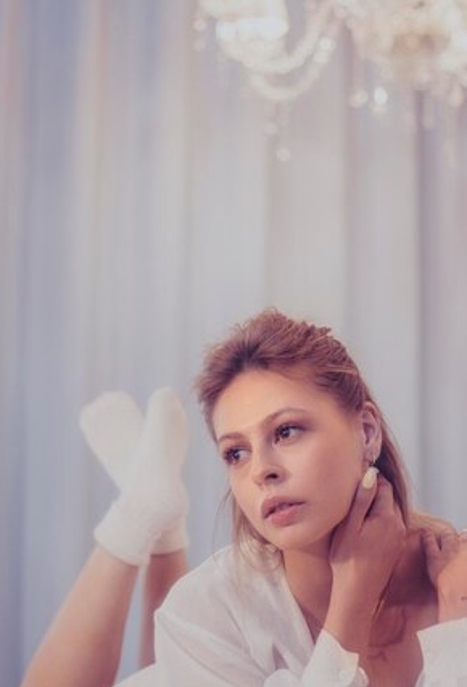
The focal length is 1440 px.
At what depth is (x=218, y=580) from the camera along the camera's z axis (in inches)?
68.3

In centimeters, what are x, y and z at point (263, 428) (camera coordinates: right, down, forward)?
(3, 10, 162)

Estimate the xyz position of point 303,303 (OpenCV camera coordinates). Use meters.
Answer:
(0.18, -0.10, 3.68)

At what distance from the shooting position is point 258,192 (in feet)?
12.0

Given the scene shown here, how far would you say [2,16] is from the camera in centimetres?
364

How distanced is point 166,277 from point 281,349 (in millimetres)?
1994

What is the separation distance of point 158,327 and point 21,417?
0.41 meters

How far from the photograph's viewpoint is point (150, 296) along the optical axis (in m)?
3.65

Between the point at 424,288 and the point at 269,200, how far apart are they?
46 cm

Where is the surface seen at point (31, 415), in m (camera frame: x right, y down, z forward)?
(-0.50, 0.18, 3.61)

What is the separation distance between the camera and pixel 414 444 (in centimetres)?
361

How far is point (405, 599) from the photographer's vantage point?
5.80ft

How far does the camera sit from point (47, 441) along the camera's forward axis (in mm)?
3601

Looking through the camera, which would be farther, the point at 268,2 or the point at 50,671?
the point at 268,2

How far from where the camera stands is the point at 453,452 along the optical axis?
363 cm

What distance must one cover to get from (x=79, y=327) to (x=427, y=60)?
1.13m

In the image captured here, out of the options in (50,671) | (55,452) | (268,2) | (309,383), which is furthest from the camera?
(55,452)

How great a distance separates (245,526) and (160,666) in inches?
7.6

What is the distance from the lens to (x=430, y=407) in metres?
3.69

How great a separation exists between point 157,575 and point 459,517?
1.35 m

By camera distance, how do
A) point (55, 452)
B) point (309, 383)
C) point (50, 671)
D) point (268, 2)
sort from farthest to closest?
point (55, 452)
point (268, 2)
point (50, 671)
point (309, 383)

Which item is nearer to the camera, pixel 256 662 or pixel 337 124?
pixel 256 662
